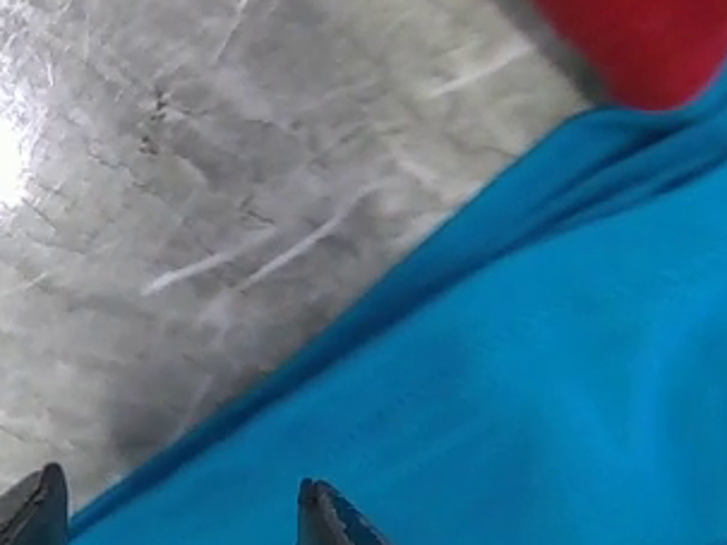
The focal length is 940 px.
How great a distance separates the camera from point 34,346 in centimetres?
15.8

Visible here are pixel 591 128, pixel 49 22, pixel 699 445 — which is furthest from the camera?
pixel 699 445

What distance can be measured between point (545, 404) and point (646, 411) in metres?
0.02

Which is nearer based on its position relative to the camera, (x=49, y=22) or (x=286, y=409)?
(x=49, y=22)

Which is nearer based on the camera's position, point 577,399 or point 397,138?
point 397,138

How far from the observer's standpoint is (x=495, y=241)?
0.17m

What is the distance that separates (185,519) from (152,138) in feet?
0.24

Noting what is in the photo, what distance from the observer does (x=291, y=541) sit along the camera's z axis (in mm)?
180

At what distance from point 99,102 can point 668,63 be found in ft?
0.27

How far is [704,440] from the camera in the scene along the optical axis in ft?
0.61

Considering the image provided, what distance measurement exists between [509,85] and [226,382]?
68 mm

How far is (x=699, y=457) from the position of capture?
0.613 ft

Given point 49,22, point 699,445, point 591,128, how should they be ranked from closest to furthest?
point 49,22 → point 591,128 → point 699,445

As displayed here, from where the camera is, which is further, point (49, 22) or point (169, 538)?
point (169, 538)

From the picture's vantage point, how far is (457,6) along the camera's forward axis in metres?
0.15

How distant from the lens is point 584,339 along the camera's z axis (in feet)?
0.57

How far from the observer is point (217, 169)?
0.503 feet

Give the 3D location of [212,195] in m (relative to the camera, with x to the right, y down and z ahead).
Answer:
(-0.025, -0.012, 0.155)

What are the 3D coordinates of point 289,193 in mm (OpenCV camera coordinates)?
(-13, -13, 157)

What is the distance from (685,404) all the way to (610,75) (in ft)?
0.23

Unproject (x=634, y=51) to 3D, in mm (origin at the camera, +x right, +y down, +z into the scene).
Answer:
(35, -29, 134)

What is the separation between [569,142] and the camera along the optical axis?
0.16 metres

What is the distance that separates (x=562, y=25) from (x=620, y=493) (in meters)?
0.09
